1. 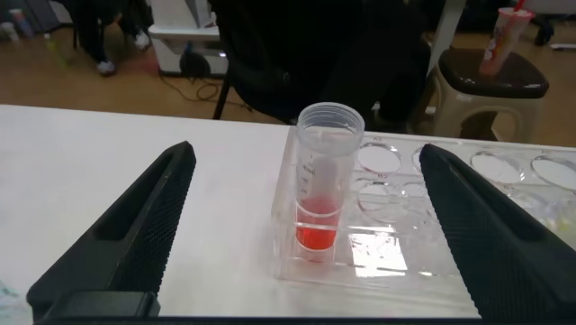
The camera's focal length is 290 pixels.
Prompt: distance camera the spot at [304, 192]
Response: Close to 16.3 centimeters.

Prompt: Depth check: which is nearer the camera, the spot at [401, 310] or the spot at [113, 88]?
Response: The spot at [401, 310] is closer to the camera.

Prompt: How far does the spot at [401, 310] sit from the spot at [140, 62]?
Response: About 236.7 centimeters apart.

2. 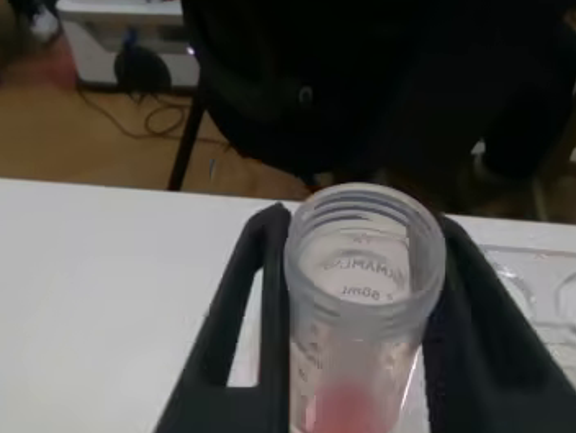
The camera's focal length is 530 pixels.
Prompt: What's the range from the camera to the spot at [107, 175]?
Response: Around 156.5 centimeters.

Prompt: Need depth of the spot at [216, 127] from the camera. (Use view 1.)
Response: I'd estimate 33.5 centimeters.

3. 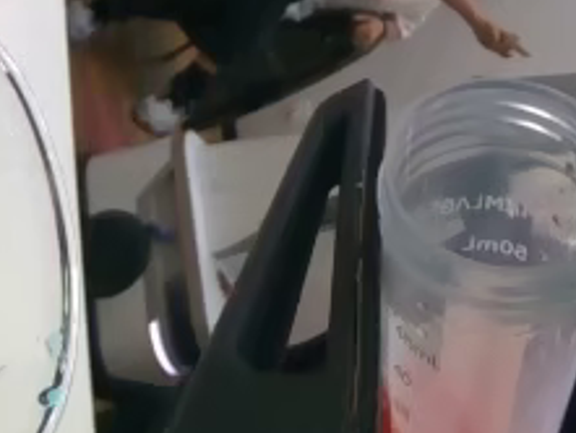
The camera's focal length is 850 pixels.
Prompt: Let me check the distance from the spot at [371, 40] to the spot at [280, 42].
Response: approx 26.6 centimeters

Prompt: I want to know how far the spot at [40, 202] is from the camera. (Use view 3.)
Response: Somewhere near 14.9 centimeters.

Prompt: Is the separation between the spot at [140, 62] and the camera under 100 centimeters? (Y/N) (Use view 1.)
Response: N

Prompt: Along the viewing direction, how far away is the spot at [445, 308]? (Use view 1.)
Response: I'd say 19.1 centimeters.

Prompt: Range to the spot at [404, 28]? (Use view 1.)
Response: Estimated at 72.7 centimeters.

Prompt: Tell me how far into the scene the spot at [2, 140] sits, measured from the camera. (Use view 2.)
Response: About 173.9 centimeters.

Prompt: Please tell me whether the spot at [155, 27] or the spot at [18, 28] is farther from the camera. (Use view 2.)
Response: The spot at [18, 28] is deeper.

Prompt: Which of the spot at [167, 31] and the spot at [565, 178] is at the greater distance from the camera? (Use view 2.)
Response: I think the spot at [167, 31].

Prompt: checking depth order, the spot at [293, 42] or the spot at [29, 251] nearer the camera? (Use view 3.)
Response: Going with the spot at [29, 251].

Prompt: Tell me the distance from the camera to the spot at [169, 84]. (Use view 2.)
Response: Maybe 187.1 centimeters.

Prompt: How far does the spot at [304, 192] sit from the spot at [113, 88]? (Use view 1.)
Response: Somewhere around 206.1 centimeters.

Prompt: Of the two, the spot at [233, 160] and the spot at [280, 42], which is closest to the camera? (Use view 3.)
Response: The spot at [233, 160] is closest.

